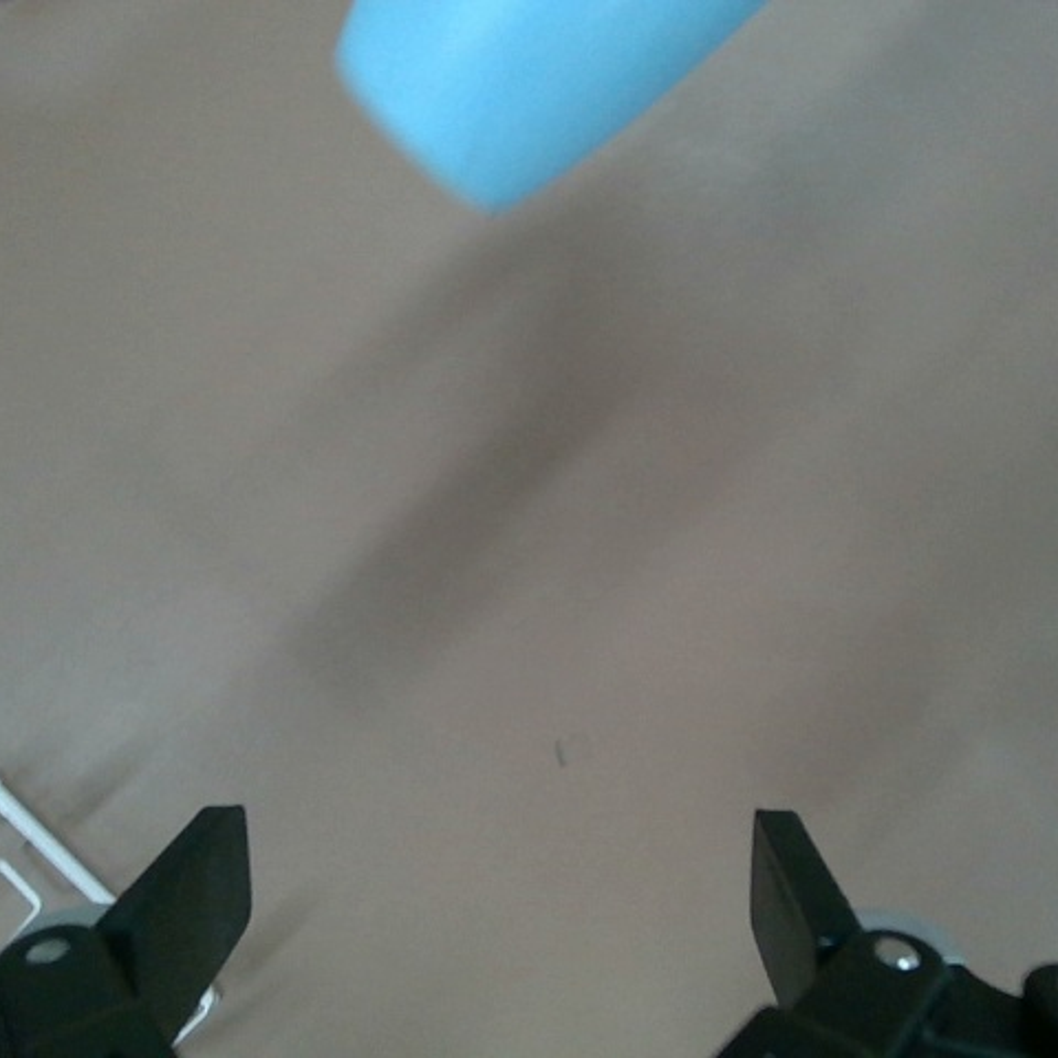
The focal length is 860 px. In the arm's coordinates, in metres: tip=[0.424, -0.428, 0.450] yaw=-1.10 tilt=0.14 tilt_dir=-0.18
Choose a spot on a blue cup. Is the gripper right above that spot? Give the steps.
Blue cup: pixel (494, 93)
Spot straight below the gripper: (489, 639)
Offset right in the image ≈ 0.005 m
Offset up in the image ≈ 0.228 m
Image right, in the arm's axes = (cos(yaw), sin(yaw)) = (cos(-1.10), sin(-1.10)) = (0.454, -0.891)
Image up, in the arm's axes = (-sin(yaw), cos(yaw)) = (0.891, 0.454)
Move = offset right × image right + offset up × image up = 0.005 × (0.454, -0.891) + 0.228 × (0.891, 0.454) = (0.205, 0.099) m
Goal = tip + move = (0.424, -0.428) + (0.205, 0.099) = (0.629, -0.329) m
Distance to move = √(0.205² + 0.099²) = 0.228 m
Lined up (within 0.02 m)? 0.228 ≥ 0.02, so no
